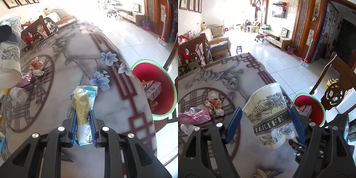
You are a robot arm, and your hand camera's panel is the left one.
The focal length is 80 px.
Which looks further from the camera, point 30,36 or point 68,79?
point 30,36

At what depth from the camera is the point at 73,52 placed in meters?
0.311

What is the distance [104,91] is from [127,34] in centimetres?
191.0

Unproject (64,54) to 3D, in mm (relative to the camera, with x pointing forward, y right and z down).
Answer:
(324, -99, -148)

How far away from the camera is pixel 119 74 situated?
0.710ft

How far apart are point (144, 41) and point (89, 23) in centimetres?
151.2

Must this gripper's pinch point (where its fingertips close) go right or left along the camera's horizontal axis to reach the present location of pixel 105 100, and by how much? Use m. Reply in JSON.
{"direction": "right", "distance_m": 0.047}

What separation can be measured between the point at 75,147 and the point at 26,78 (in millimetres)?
331

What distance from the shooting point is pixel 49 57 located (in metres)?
0.353

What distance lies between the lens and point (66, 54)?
318 millimetres

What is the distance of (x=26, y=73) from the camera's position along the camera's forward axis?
33.6 centimetres

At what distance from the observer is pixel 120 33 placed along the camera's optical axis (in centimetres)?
149.9

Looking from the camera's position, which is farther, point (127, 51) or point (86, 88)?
point (127, 51)

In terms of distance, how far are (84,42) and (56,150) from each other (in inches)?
14.51

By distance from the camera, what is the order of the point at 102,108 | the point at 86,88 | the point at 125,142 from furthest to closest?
the point at 102,108 > the point at 86,88 > the point at 125,142

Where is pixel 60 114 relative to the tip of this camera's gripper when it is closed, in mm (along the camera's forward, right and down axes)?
(82, -67, 27)

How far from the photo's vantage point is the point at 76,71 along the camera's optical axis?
0.259 meters

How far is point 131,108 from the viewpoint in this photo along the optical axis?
170 millimetres

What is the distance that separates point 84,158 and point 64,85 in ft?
0.693

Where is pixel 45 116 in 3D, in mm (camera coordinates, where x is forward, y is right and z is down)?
(218, -128, 81)

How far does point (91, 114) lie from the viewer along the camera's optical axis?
4.02 inches

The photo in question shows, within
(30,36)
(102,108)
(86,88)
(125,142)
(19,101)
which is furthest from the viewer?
(30,36)

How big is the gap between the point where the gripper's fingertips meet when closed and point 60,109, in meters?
0.113

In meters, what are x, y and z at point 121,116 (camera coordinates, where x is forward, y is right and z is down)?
(0.169, 0.073, 0.061)

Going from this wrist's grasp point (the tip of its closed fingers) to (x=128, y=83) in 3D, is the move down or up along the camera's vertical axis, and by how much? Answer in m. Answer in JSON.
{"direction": "up", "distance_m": 0.058}

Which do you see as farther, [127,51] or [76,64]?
[127,51]

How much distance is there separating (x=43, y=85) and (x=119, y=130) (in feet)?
0.929
